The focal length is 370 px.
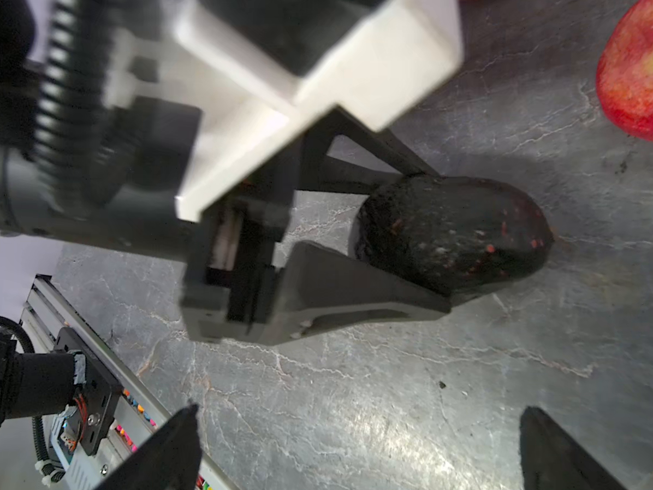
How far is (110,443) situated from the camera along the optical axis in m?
0.41

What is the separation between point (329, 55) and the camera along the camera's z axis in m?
0.07

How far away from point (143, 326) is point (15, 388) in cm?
13.0

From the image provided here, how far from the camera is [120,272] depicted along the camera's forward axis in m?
0.49

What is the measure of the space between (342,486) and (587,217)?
195 mm

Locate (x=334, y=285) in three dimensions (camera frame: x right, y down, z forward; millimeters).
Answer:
(3, 12, 122)

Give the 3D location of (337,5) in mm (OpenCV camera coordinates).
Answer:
(2, -39, 60)

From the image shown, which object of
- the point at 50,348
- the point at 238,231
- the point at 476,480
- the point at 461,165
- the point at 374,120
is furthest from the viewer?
the point at 50,348

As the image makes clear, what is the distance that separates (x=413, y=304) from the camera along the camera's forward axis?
0.469ft

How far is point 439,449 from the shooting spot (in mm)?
192

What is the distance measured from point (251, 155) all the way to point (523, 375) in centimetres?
15.9

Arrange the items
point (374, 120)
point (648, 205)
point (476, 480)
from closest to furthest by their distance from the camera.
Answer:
point (374, 120), point (648, 205), point (476, 480)

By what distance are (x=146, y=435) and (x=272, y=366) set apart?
0.18 meters

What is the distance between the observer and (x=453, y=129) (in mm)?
219

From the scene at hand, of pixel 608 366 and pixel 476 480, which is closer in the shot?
pixel 608 366

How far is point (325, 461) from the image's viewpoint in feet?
0.78

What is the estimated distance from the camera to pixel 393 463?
20.7cm

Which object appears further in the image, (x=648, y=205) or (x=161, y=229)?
(x=648, y=205)

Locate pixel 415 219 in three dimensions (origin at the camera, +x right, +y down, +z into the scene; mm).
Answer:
(37, -10, 146)

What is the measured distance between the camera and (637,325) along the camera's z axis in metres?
0.15

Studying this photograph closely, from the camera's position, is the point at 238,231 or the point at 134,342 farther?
the point at 134,342

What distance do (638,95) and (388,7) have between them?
0.13 metres

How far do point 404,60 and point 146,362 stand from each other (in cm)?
41.3
